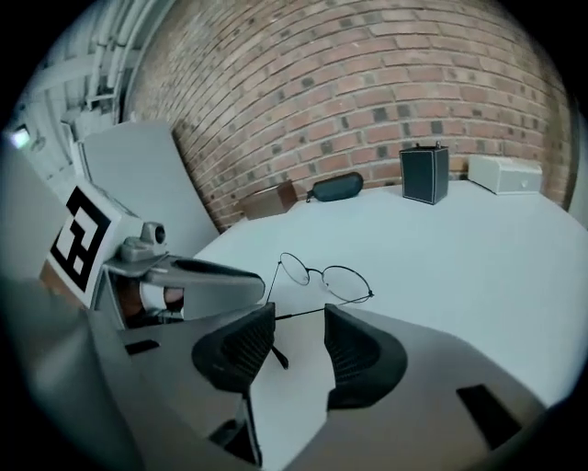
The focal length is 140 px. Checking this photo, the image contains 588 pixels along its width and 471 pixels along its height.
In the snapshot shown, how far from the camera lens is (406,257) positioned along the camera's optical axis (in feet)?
0.55

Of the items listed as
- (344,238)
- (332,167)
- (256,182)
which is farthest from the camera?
(256,182)

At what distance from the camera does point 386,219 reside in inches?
10.05

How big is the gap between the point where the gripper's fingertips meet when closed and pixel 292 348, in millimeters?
73

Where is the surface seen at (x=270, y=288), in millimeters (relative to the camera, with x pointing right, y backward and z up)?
(-43, -215, -85)

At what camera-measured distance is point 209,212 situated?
0.88 meters

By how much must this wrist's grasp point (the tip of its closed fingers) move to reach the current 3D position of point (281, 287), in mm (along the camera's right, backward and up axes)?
(-17, -103, -28)

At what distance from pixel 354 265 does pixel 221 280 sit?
0.17 m

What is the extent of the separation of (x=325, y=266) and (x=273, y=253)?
0.13 metres

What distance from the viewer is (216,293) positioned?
94 mm

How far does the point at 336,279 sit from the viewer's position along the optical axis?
0.19 meters

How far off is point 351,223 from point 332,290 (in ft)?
0.56

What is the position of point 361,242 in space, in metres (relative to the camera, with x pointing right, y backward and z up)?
(0.113, -0.229, -0.011)

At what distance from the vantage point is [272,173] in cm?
55.3

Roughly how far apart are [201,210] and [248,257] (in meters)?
0.64

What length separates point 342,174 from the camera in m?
0.46

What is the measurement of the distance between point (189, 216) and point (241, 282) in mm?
794

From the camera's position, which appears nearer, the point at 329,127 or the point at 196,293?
the point at 196,293

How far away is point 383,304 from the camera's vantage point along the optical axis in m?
0.13

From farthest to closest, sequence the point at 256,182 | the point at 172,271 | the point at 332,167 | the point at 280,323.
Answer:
the point at 256,182
the point at 332,167
the point at 280,323
the point at 172,271

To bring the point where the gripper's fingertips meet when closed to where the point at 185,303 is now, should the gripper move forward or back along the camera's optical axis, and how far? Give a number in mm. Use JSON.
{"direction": "back", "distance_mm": 29}

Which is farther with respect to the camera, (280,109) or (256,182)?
(256,182)

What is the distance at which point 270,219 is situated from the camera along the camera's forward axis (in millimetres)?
496

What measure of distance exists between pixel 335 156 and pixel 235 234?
45.9cm

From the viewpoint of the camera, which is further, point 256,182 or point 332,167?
point 256,182

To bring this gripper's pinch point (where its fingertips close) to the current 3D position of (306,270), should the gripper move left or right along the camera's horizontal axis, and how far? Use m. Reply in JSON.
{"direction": "right", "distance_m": 0.023}

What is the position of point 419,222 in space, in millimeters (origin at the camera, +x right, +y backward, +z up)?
(229, -209, 26)
